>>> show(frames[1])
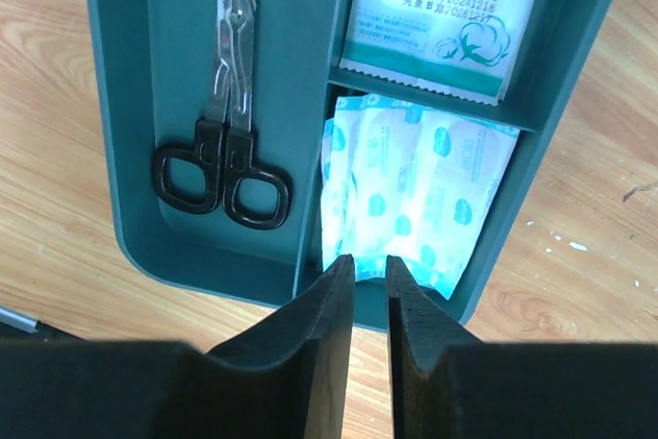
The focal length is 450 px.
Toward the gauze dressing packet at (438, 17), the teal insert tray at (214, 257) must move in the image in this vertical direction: up.
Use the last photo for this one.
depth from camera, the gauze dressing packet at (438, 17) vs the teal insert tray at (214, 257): closer
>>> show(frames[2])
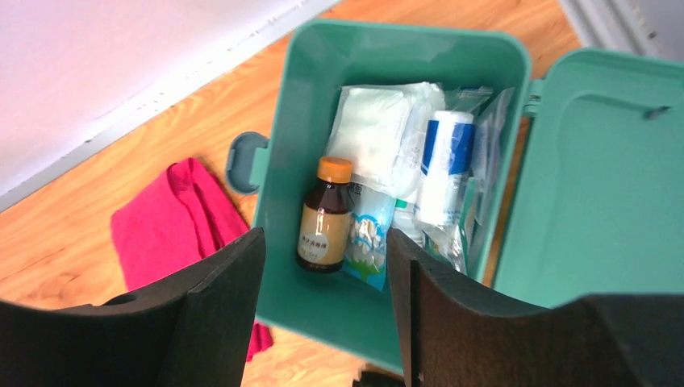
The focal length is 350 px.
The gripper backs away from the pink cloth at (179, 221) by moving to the right.
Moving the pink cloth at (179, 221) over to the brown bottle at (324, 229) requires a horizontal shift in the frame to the right.
